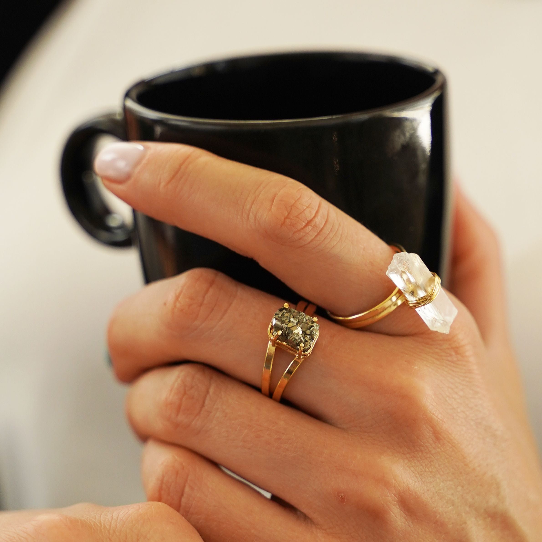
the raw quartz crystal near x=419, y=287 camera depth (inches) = 8.8
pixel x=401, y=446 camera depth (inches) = 9.0
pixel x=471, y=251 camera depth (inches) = 12.0
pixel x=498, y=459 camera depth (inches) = 9.4
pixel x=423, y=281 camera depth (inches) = 8.8
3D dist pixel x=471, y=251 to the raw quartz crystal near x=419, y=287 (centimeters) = 8.7
